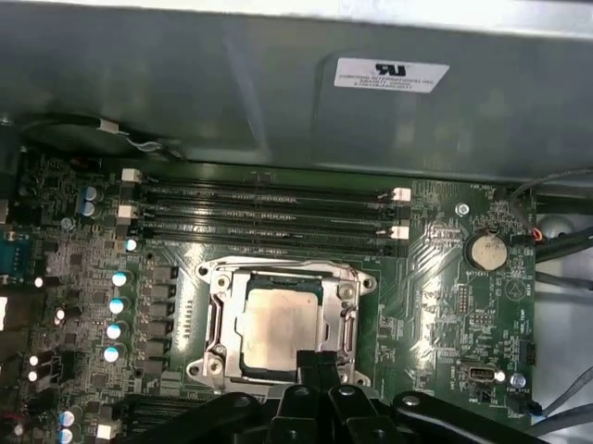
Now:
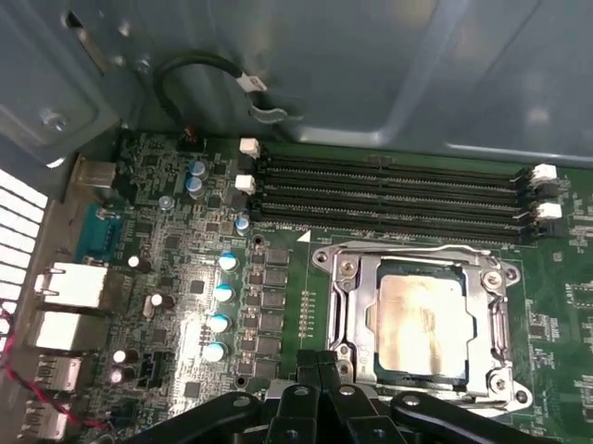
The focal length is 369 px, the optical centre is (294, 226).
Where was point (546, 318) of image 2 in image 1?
[394, 320]
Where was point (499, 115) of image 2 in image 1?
[350, 150]
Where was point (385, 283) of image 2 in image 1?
[252, 296]
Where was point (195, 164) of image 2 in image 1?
[88, 189]
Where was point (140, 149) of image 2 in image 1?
[41, 171]
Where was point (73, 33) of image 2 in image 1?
out of view
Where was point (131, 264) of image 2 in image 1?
[37, 284]
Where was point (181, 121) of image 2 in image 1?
[65, 155]
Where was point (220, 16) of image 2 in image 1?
[51, 94]
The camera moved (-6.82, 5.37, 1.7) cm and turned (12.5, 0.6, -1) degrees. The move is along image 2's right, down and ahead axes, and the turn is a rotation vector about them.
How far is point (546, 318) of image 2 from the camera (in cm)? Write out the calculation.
Match in image 1: (394, 320)
Lens distortion: small
Corrected for the turn = (394, 320) rotated by (-12.5, -0.6, 1) degrees = (396, 414)
Disparity in x = 396 - 546 = -150 px
Pixels from centre = 396 - 294 = 102 px
Depth = (focal length * move right - pixels from centre * move ahead) / disparity = (369 * (-6.82) - 102 * 1.7) / (-150) = (-2516.58 - 173.4) / (-150) = -2689.98 / (-150) = 17.9 cm
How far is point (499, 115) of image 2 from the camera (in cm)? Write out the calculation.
Match in image 1: (350, 150)
Lens distortion: small
Corrected for the turn = (350, 150) rotated by (-12.5, -0.6, 1) degrees = (346, 233)
Disparity in x = 346 - 499 = -153 px
Pixels from centre = 346 - 294 = 52 px
Depth = (focal length * move right - pixels from centre * move ahead) / disparity = (369 * (-6.82) - 52 * 1.7) / (-153) = (-2516.58 - 88.4) / (-153) = -2604.98 / (-153) = 17.0 cm
